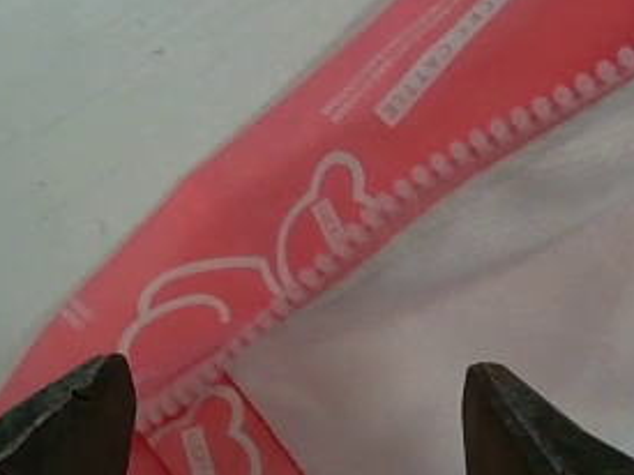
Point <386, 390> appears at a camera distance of 17.5 centimeters.
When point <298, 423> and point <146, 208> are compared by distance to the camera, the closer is point <298, 423>.
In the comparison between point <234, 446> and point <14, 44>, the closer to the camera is point <234, 446>.
